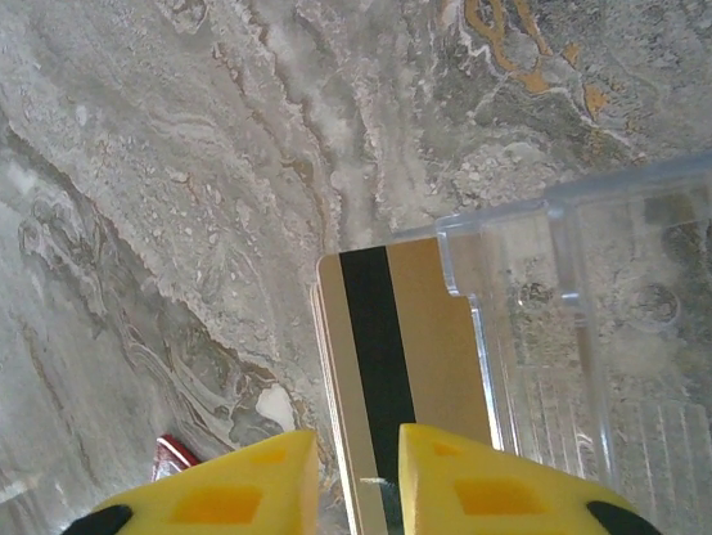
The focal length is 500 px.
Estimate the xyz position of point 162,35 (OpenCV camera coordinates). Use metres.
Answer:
(-0.081, -0.097, 0.207)

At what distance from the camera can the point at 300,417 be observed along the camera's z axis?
0.614 ft

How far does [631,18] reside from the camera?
11.2 cm

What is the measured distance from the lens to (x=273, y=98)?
17.6 cm

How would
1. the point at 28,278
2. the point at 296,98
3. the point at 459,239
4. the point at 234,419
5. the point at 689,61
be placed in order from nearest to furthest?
the point at 689,61 < the point at 459,239 < the point at 296,98 < the point at 234,419 < the point at 28,278

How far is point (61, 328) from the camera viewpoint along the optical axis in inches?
11.46

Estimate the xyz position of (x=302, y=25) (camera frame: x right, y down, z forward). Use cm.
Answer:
(-1.8, -8.0, 16.5)

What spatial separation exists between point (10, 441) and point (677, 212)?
425mm

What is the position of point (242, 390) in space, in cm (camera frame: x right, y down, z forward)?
(-4.6, 5.0, 20.4)

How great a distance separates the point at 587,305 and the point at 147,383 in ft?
0.67

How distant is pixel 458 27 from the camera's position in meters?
0.14

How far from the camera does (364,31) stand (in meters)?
0.15

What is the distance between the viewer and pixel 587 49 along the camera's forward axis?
0.386 feet

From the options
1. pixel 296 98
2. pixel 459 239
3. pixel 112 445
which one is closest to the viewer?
pixel 459 239

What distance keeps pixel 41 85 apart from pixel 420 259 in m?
0.26

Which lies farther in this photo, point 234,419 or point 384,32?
point 234,419

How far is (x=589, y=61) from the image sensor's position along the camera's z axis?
0.12 metres

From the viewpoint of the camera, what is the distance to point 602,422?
126 millimetres

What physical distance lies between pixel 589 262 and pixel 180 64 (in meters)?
0.17

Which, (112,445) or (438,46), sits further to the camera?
(112,445)

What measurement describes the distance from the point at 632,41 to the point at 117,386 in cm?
26.5

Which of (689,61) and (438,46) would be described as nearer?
(689,61)
